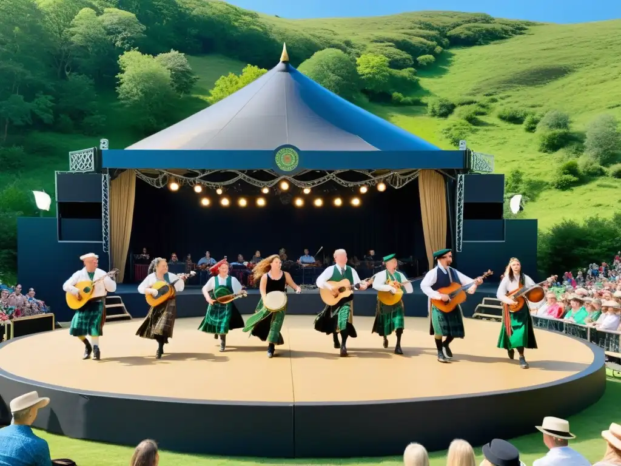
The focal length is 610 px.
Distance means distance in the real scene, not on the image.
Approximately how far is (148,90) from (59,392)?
44.4 metres

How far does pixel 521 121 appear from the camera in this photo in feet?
159

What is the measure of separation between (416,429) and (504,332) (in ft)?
8.88

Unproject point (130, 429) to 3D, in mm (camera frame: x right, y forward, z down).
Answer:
(-1594, 5445, 1744)

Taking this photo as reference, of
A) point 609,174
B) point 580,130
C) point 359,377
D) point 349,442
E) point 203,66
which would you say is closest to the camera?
point 349,442

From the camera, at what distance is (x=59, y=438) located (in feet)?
18.8

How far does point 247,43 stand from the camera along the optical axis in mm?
61156

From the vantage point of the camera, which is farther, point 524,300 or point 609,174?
point 609,174

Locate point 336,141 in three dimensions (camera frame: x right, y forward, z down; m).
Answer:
(0.63, 14.75, -2.19)

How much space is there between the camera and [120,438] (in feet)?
18.0

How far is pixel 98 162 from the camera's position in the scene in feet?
46.9

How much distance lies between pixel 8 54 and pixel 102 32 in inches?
316

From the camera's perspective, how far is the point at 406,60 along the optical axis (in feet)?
204

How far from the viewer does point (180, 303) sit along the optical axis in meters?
13.5

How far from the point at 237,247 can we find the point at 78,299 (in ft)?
37.8

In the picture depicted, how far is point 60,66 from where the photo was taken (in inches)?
1916

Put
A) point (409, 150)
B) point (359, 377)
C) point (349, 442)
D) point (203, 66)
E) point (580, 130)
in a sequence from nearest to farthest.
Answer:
point (349, 442) → point (359, 377) → point (409, 150) → point (580, 130) → point (203, 66)

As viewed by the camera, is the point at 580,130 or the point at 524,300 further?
the point at 580,130

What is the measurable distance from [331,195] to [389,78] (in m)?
40.9

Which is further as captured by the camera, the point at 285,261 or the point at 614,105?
the point at 614,105

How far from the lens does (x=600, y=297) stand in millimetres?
10117

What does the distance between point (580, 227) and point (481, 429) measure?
19687 millimetres

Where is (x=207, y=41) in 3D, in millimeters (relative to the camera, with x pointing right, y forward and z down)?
(-10286, 61469, -19146)
